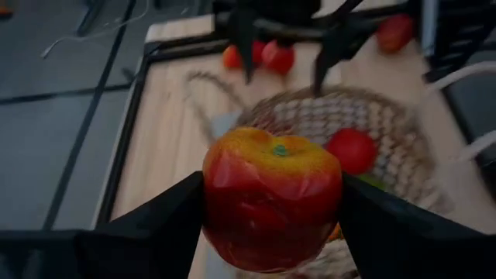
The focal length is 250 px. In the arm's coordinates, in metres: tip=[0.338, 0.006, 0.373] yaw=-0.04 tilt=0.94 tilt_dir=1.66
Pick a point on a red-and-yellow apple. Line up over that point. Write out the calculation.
Red-and-yellow apple: at (270, 197)
Going straight down, the gripper lands at: (273, 185)
Gap right in the image ~ 0.002 m
Gap up in the image ~ -0.014 m
Image right, in the arm's axes = (cos(yaw), sin(yaw)) = (cos(-0.04), sin(-0.04)) = (0.999, -0.040)
Image up, in the arm's axes = (-sin(yaw), cos(yaw)) = (0.040, 0.999)
Move = gap right * image right + gap up * image up = 0.002 * (0.999, -0.040) + (-0.014) * (0.040, 0.999) = (0.001, -0.014) m
New position = tip + move = (0.338, 0.006) + (0.001, -0.014) = (0.339, -0.008) m
Length of the move = sqrt(0.001**2 + (-0.014)**2) = 0.014 m
Lined up before moving (within 0.02 m)? 0.014 < 0.02, so yes
